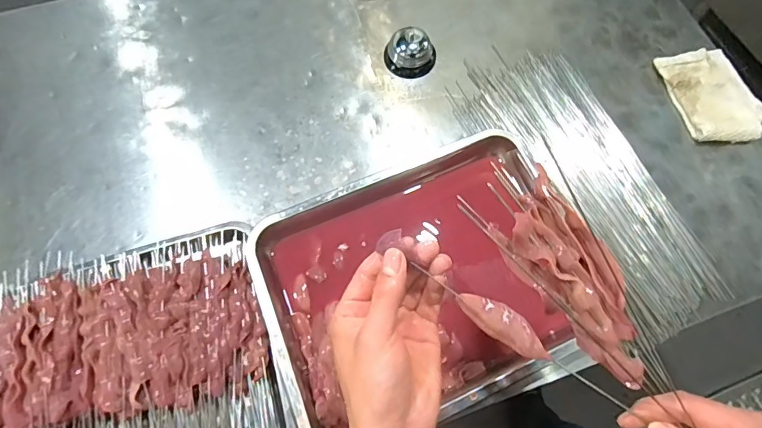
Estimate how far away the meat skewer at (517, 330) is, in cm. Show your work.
Edge pixels: (380, 236), (628, 410)
True size ≈ 20.9 cm
Size in the image = sqrt((628 - 380)^2 + (410 - 236)^2) = 303 px
Focal length ≈ 450 px
Depth = focal length * true size / size in the image = 450 * 20.9 / 303 = 31.0 cm
